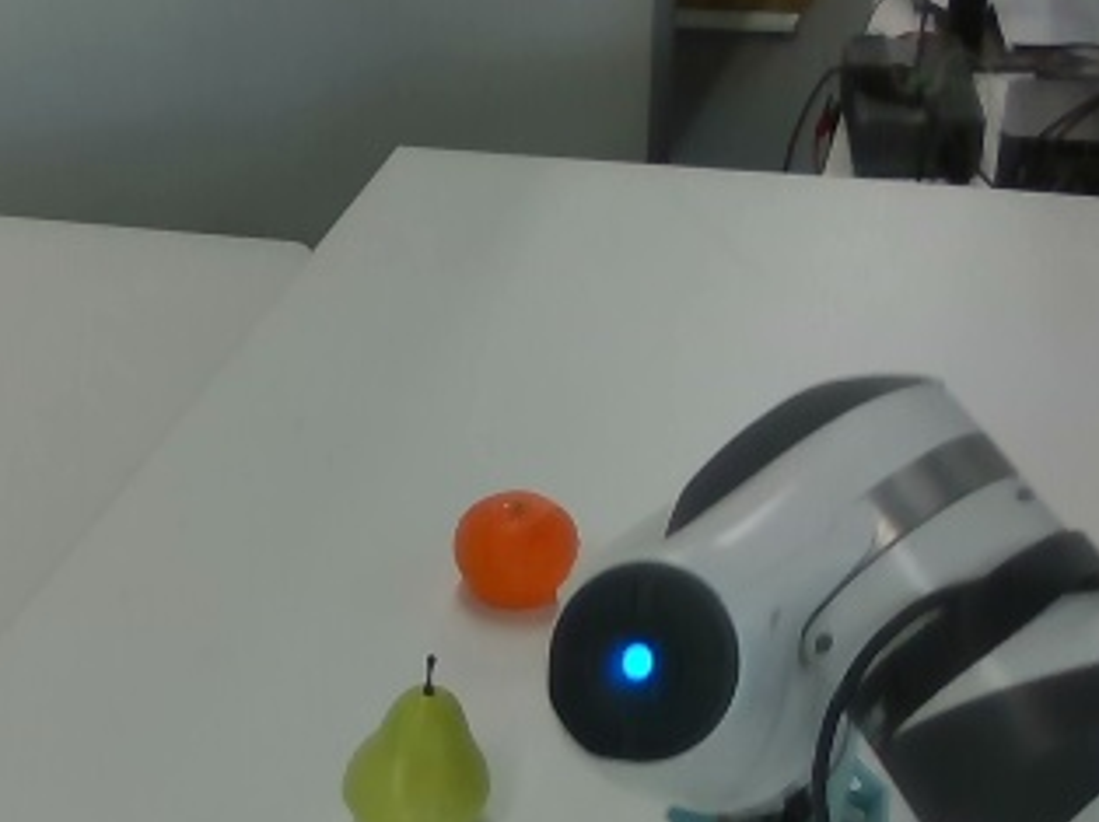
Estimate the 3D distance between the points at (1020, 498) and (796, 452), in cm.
7.5
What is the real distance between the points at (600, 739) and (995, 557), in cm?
14.2
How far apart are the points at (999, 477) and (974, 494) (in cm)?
1.8
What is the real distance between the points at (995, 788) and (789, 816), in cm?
26.8
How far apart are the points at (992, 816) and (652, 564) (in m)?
0.14
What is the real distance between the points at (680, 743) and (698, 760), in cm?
1.2
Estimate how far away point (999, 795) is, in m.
0.70
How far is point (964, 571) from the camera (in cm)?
70.3
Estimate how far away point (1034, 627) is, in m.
0.69
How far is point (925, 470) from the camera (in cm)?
71.5
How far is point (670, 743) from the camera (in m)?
0.71
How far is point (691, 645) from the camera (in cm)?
70.2
